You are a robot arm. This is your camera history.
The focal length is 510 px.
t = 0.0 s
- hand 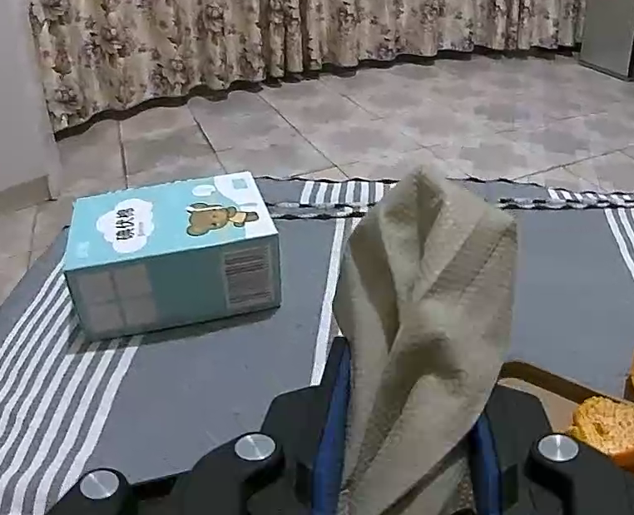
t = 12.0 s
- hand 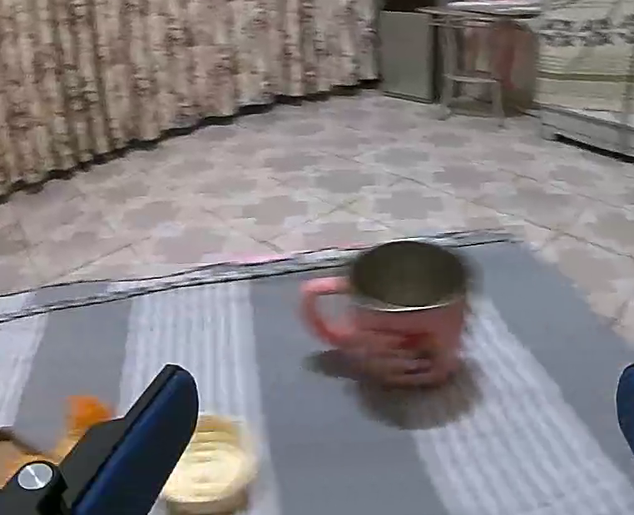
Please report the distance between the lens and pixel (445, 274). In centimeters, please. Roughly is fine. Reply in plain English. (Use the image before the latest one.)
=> 9 cm or so.
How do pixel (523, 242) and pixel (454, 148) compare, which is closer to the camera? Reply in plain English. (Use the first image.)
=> Pixel (523, 242), it seems.
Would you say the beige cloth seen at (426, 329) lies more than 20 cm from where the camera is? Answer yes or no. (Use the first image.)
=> No.
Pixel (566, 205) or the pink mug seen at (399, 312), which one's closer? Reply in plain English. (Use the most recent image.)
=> The nearer one is the pink mug seen at (399, 312).
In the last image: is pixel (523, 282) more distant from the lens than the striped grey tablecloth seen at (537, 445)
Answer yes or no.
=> Yes.
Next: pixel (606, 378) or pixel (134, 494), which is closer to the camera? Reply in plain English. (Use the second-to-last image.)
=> Pixel (134, 494) is closest.
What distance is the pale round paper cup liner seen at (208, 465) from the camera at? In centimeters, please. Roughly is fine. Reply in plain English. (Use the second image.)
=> It's about 25 cm away.
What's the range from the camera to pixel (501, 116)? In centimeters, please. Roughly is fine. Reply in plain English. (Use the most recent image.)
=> Approximately 234 cm.
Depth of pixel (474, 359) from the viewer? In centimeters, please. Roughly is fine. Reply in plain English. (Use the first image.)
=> Pixel (474, 359) sits about 9 cm away.
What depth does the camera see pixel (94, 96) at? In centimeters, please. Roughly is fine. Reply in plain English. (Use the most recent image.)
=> Pixel (94, 96) sits about 205 cm away.
